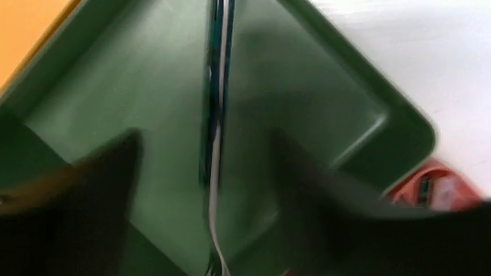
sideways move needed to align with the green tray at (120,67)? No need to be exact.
6 cm left
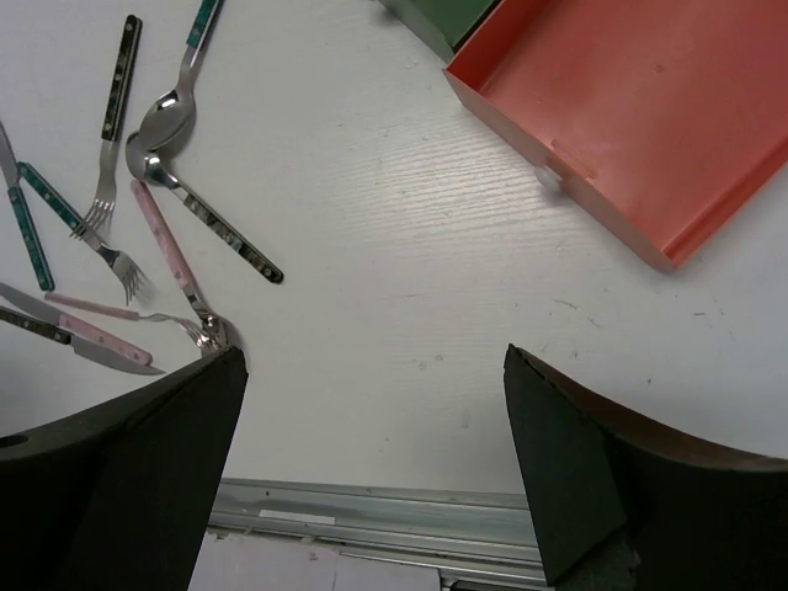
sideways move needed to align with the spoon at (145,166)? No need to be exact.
23 cm left
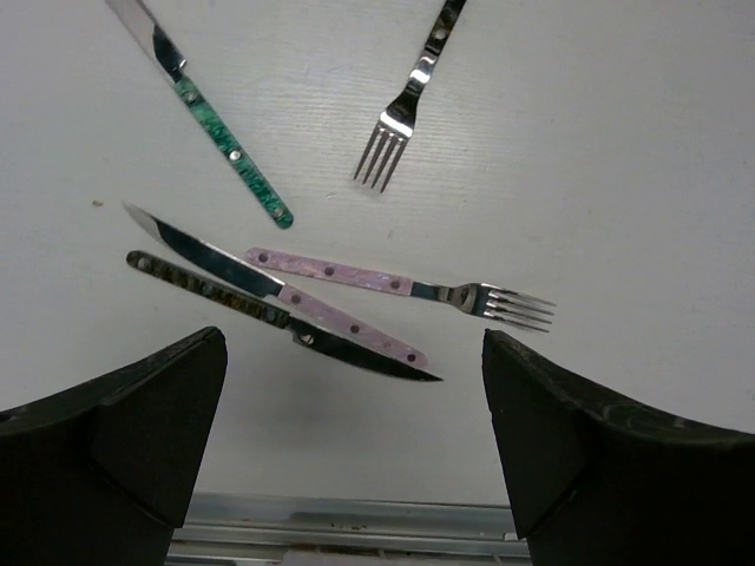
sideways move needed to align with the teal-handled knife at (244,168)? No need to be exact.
8 cm left
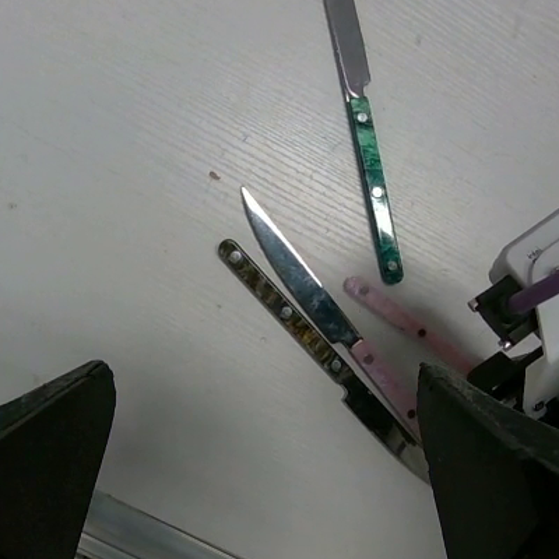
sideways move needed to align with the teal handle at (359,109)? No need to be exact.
5 cm right
